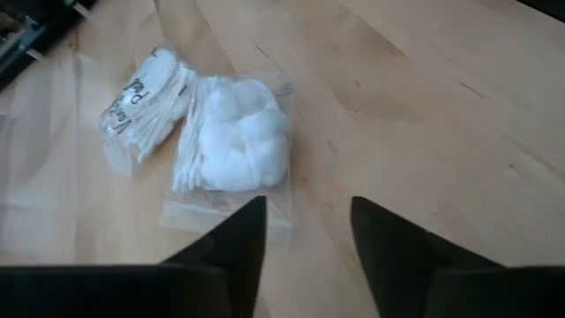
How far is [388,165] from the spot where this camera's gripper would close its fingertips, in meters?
0.057

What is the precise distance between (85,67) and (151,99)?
0.216 metres

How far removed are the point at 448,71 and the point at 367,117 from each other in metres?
0.047

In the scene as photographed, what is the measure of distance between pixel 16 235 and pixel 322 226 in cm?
31.4

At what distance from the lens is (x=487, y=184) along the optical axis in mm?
122

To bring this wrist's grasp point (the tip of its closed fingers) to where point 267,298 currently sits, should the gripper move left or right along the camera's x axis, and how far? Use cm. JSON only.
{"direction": "left", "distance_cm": 1.9}

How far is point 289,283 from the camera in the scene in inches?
5.63

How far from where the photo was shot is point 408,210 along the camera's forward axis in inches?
5.20

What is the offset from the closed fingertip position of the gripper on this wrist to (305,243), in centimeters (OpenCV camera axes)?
(0.0, 2.3, 3.8)

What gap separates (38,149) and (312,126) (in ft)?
1.130

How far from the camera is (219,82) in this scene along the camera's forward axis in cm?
18.8

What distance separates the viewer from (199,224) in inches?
7.07

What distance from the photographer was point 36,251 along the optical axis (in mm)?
251

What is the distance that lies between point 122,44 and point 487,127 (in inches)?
14.96

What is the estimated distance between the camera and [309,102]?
0.595 feet

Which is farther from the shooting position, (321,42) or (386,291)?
(321,42)

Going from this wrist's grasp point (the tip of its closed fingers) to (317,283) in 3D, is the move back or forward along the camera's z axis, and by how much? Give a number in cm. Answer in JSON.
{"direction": "forward", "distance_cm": 2.7}

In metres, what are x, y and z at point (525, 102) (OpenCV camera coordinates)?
(0.109, -0.027, 0.128)

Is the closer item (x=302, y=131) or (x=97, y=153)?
(x=302, y=131)

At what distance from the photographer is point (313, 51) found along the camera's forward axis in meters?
0.197

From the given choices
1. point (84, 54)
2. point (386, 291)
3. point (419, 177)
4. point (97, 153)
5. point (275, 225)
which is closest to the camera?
point (386, 291)

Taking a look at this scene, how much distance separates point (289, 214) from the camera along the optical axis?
0.514 ft

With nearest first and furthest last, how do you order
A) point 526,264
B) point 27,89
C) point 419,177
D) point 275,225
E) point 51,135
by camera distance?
point 526,264
point 419,177
point 275,225
point 51,135
point 27,89

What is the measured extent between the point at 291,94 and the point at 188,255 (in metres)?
0.146

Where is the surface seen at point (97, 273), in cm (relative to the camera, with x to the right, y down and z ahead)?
(-2.3, 1.4, 3.5)

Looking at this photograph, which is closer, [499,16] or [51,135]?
[499,16]

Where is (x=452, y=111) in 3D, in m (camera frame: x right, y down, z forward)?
(0.083, -0.025, 0.140)
